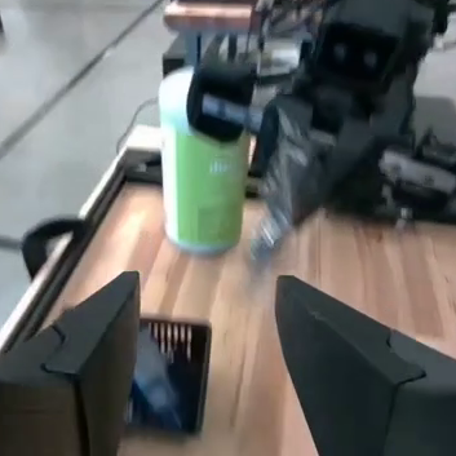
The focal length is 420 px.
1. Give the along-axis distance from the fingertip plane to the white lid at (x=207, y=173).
Approximately 37.0 centimeters.
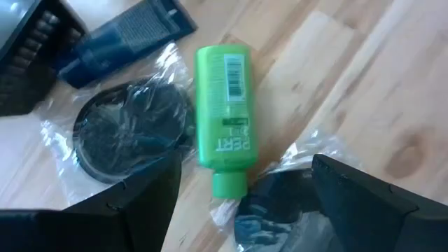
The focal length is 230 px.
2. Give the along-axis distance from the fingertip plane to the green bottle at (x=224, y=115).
Approximately 4.1 centimeters.
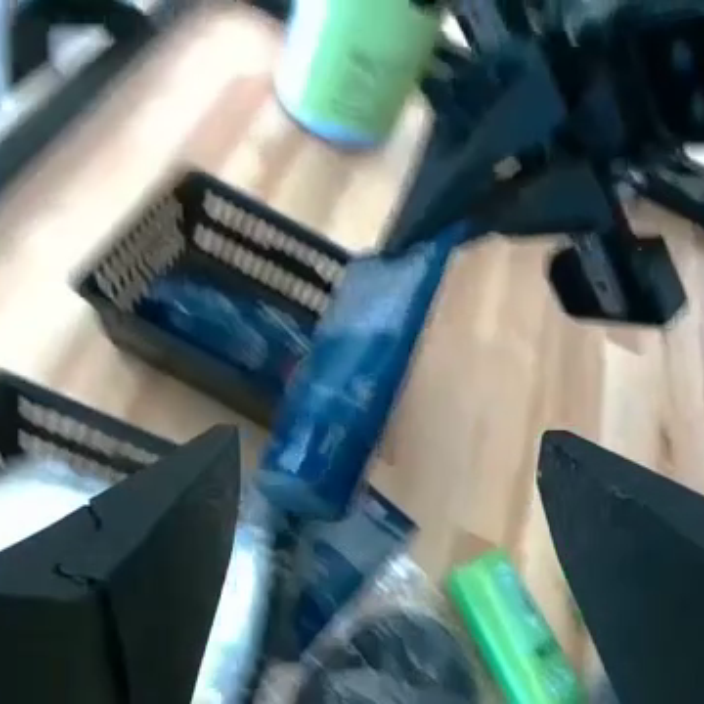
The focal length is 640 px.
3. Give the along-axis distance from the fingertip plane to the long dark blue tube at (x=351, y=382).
Approximately 6.8 centimeters.
